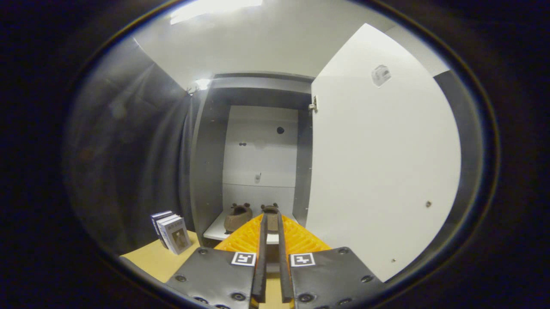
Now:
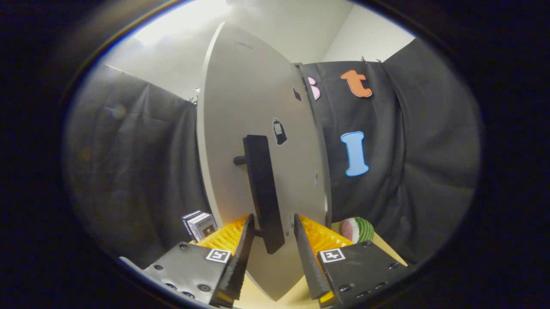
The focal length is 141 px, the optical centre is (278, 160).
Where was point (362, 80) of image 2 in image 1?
hidden
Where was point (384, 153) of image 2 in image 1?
hidden
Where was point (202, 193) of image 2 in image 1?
[176, 193]
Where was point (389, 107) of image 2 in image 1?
hidden
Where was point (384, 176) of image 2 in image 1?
hidden
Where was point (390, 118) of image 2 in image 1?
hidden
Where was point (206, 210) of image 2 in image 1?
[177, 211]
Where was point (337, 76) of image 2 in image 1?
hidden
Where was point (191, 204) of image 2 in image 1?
[163, 203]
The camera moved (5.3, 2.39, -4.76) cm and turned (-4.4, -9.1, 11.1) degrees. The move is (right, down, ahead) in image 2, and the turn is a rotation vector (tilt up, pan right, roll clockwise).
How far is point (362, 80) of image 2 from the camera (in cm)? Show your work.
In image 1: hidden, so can't triangulate
Depth by eye ≈ 68.8 cm
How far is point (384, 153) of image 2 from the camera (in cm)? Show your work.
In image 1: hidden, so can't triangulate
Depth by eye ≈ 70.6 cm
